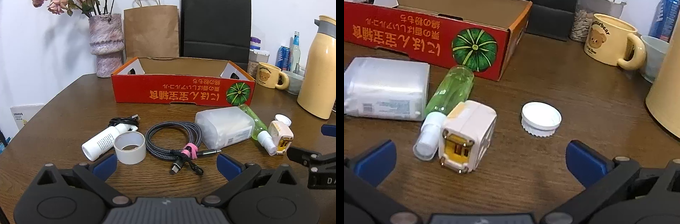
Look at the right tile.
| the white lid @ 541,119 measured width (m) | 0.042 |
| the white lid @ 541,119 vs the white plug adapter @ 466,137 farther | white lid |
